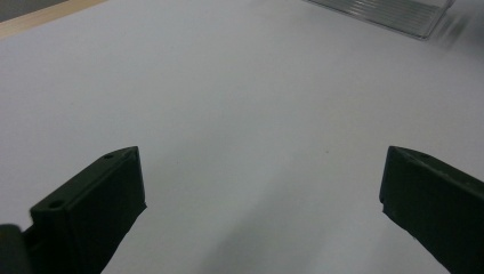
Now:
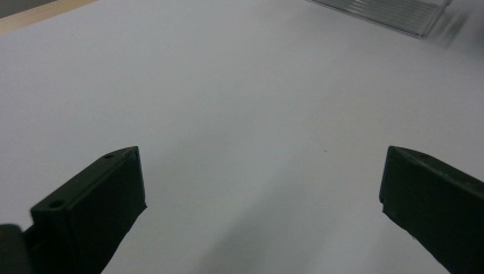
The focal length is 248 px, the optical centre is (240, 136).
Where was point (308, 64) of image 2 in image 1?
[309, 65]
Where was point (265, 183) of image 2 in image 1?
[266, 183]
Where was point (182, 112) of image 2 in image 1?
[183, 112]
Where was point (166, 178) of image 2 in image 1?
[167, 178]
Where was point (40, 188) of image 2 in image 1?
[42, 188]
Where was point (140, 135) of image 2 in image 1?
[142, 135]
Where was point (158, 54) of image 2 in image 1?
[160, 55]
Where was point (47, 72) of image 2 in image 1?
[50, 73]
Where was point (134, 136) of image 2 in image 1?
[135, 136]
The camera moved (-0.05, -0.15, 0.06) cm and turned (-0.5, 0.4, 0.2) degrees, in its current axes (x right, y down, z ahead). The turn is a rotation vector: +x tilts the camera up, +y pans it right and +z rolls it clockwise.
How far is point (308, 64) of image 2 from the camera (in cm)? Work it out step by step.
In image 1: (309, 65)
Lens distortion: small
Corrected for the turn = (309, 65) rotated by (0.5, -0.4, -0.2) degrees = (307, 63)
Shift in x = 307 − 308 = -1 px, too small to triangulate
Estimated depth ≈ 25.5 cm
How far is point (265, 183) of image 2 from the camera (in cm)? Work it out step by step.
In image 1: (266, 183)
Lens distortion: small
Corrected for the turn = (266, 183) rotated by (0.5, -0.4, -0.2) degrees = (264, 181)
Shift in y = 181 − 183 = -2 px, too small to triangulate
Estimated depth ≈ 17.1 cm
